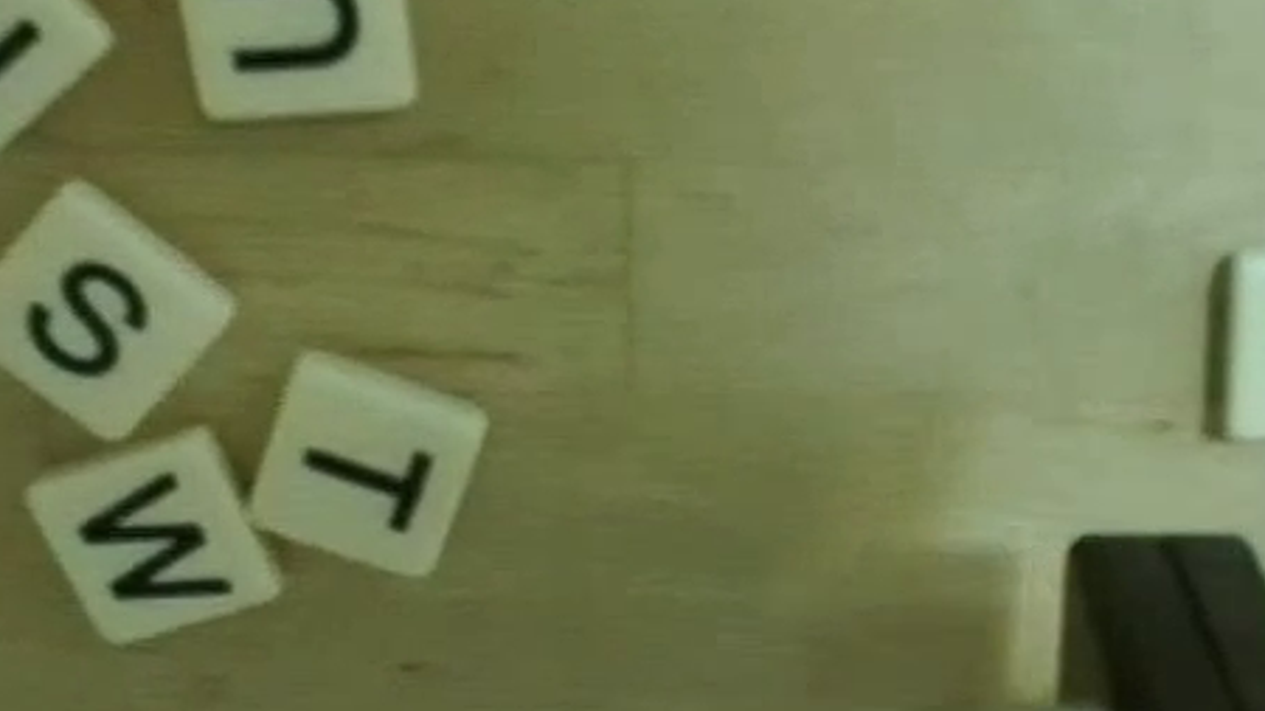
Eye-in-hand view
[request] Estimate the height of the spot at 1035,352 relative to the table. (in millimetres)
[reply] Its height is 0 mm.
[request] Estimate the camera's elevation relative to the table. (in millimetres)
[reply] It's 179 mm up.
